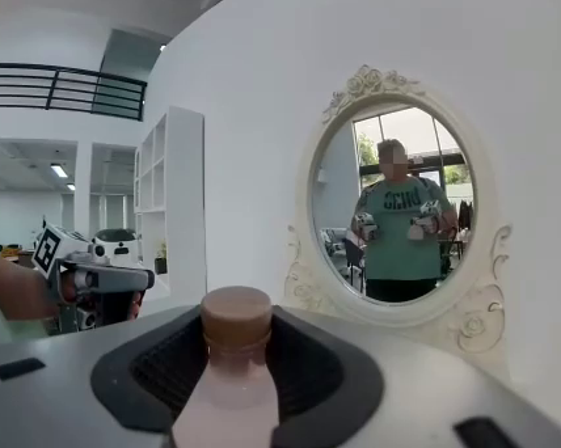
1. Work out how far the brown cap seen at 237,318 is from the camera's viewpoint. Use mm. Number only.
87
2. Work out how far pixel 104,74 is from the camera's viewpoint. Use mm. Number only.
2174
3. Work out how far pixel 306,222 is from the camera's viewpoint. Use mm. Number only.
670
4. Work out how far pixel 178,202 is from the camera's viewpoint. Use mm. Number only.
1058
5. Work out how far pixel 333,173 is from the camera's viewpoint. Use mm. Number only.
646
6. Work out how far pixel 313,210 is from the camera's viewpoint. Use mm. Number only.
688
